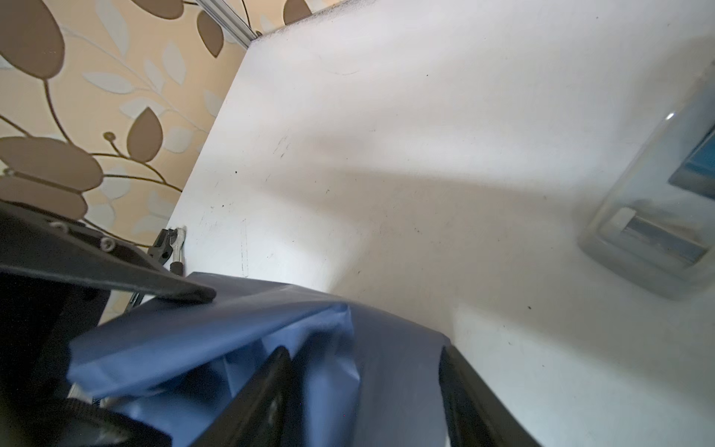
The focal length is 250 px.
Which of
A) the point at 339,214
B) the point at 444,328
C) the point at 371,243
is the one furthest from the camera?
the point at 339,214

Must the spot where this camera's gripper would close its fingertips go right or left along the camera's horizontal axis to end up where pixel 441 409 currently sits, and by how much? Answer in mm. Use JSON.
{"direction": "right", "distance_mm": 41}

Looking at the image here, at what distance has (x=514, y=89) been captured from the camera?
222 millimetres

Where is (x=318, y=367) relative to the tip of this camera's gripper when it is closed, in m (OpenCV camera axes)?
(-0.019, 0.006, 0.007)

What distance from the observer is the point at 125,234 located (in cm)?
56.2

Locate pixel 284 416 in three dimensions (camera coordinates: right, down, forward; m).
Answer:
(-0.029, 0.070, 0.095)

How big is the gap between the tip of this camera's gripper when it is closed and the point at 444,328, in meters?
0.12

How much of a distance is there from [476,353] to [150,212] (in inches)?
28.29

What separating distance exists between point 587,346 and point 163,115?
2.566ft

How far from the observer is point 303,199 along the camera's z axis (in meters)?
0.33

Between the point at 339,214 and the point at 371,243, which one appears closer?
the point at 371,243

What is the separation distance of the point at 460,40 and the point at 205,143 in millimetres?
576

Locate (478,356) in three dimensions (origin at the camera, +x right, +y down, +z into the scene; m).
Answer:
(0.081, 0.089, 0.175)

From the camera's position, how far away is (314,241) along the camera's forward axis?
29.1 centimetres

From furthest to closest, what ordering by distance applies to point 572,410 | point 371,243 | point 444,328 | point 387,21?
point 387,21 > point 371,243 > point 444,328 > point 572,410

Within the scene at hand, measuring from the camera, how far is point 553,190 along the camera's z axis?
182 millimetres

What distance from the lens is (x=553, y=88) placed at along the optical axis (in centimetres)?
20.4

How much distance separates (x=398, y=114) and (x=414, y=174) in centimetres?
7.9

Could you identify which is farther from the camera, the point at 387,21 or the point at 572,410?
the point at 387,21

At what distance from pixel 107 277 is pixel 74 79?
62.2 cm

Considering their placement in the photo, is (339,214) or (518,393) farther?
(339,214)

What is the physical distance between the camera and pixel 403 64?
30.7 cm

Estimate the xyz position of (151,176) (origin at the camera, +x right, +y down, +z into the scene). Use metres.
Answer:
(-0.486, -0.092, 0.576)

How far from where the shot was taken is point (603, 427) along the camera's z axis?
13.6 cm

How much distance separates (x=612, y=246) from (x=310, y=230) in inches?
10.13

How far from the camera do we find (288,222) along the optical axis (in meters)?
0.33

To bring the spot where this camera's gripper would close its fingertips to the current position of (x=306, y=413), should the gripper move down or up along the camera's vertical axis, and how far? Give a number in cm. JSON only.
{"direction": "down", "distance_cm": 2.0}
